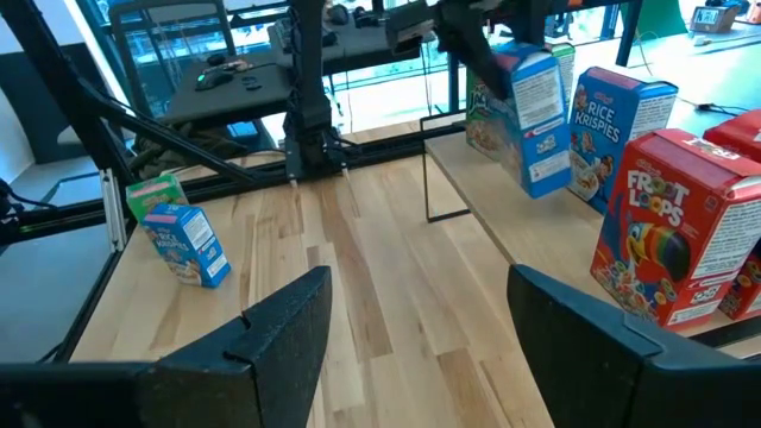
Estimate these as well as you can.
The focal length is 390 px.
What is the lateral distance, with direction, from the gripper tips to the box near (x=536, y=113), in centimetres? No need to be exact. Should be 11 centimetres to the right.
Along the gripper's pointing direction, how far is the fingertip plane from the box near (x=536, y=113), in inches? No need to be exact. 9 inches forward.
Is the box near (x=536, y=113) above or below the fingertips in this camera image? In the camera image, the box near (x=536, y=113) is above the fingertips.
